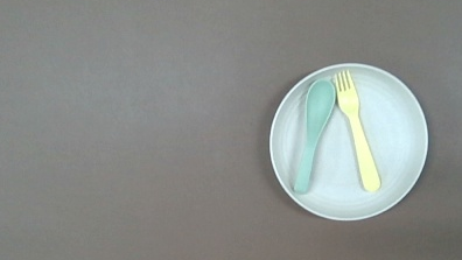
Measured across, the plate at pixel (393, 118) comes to 20 cm.
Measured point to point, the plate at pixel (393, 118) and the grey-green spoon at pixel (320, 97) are 10 cm apart.
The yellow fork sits 58 cm from the camera.
